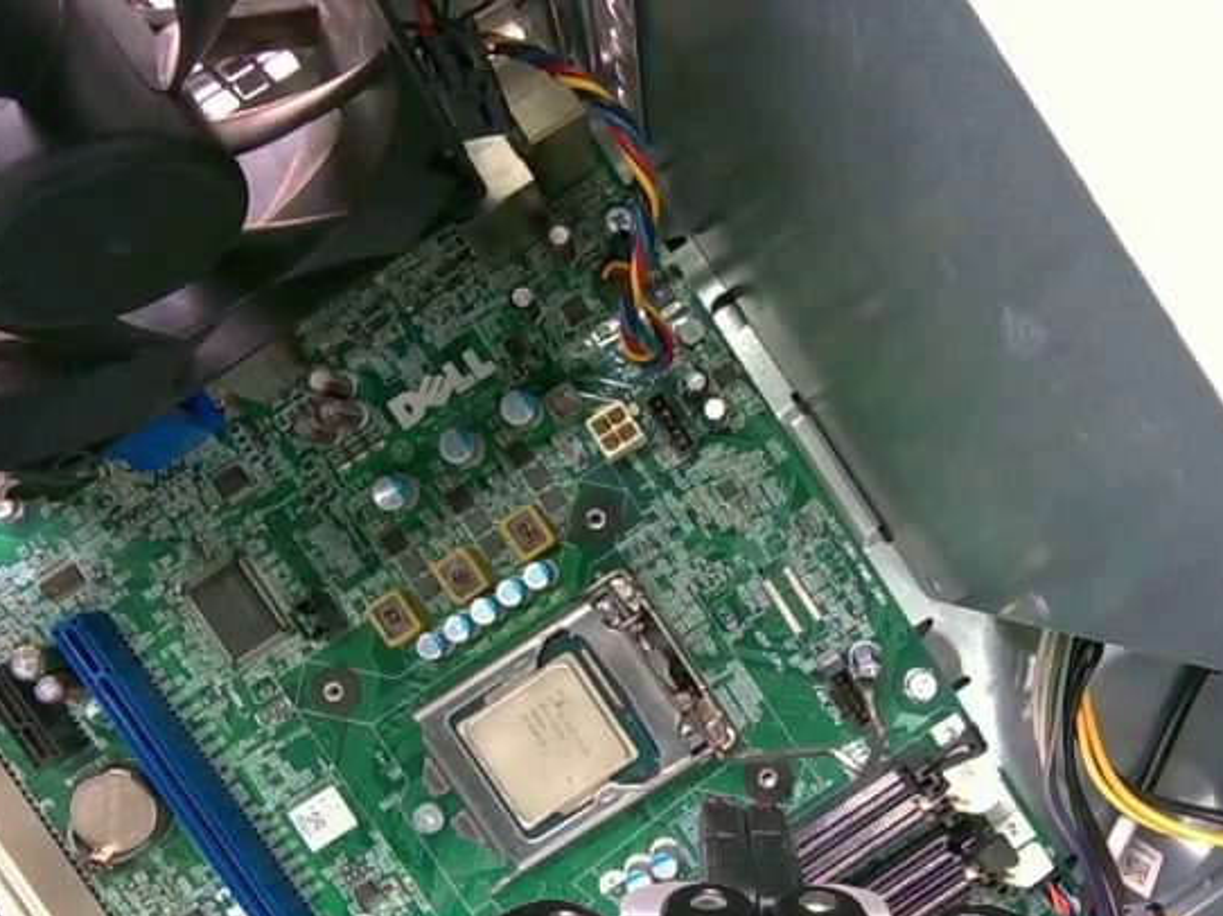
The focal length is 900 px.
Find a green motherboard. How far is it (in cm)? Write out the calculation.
Pixel: (274, 574)
Opposite edges: (227, 781), (776, 422)
Span in pixels = √((776 − 227)² + (781 − 422)²) = 656 px
Real span ≈ 15.8 cm
Distance = focal length × real span / span in pixels = 900 × 15.8 / 656 = 21.7 cm
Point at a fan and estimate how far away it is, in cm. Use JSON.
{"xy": [159, 235], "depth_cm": 11.8}
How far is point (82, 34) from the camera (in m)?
0.102
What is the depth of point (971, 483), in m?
0.147
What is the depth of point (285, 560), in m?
0.213
